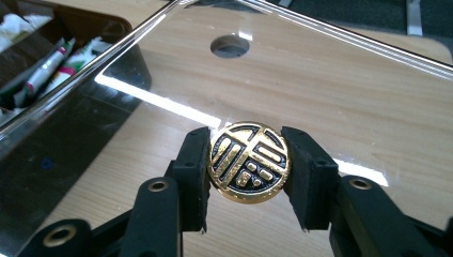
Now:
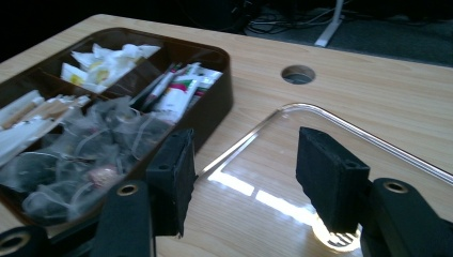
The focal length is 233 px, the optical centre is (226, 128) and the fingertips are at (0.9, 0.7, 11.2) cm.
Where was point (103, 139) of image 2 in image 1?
out of view
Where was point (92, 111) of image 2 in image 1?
out of view
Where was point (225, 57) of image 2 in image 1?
[128, 28]
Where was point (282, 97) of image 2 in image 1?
[208, 75]
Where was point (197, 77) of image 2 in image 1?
[90, 57]
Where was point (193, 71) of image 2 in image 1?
[90, 49]
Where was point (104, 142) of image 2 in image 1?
out of view
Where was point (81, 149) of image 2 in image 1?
out of view
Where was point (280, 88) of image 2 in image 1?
[207, 64]
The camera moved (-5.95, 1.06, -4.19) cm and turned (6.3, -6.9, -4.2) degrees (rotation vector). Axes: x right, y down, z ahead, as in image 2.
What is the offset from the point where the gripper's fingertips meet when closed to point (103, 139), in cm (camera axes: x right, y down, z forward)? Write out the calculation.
In image 1: out of view, so can't triangulate
Depth ~ 22.1 cm
Right of the camera = (x - centre x) * depth / focal length = (103 - 226) * 22.1 / 233 = -11.7 cm
Down from the camera = (y - centre y) * depth / focal length = (139 - 128) * 22.1 / 233 = 1.0 cm
From the fingertips = (right, down, depth) - fingertips = (-11.7, 1.0, 22.1) - (0.9, 0.7, 11.2) = (-12.6, 0.3, 10.9) cm
Would closing now pinch that exact spot? no
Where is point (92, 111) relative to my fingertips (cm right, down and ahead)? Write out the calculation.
In image 1: out of view, so can't triangulate
Depth ~ 24.3 cm
Right of the camera = (x - centre x) * depth / focal length = (92 - 226) * 24.3 / 233 = -14.0 cm
Down from the camera = (y - centre y) * depth / focal length = (111 - 128) * 24.3 / 233 = -1.8 cm
From the fingertips = (right, down, depth) - fingertips = (-14.0, -1.8, 24.3) - (0.9, 0.7, 11.2) = (-14.9, -2.5, 13.1) cm
Would closing now pinch that exact spot? no
